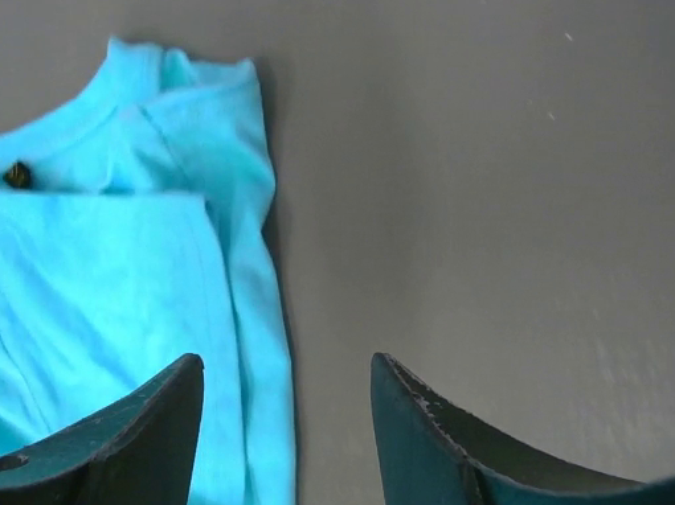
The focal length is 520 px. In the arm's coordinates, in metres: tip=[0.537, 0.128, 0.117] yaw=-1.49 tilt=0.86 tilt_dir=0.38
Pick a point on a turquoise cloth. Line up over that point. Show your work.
Turquoise cloth: at (56, 292)
Where the gripper would land: (352, 327)
Error right in the image ≈ -0.155 m
Error up in the image ≈ 0.013 m
Image right, in the arm's axes = (cos(yaw), sin(yaw)) = (cos(-1.49), sin(-1.49)) = (0.081, -0.997)
Image up, in the arm's axes = (-sin(yaw), cos(yaw)) = (0.997, 0.081)
Move = error right × image right + error up × image up = -0.155 × (0.081, -0.997) + 0.013 × (0.997, 0.081) = (0.000, 0.156) m
New position = tip + move = (0.537, 0.128) + (0.000, 0.156) = (0.537, 0.284) m
Length of the move = √(0.000² + 0.156²) = 0.156 m
Lined up before the move (within 0.02 m)? 0.156 ≥ 0.02, so no
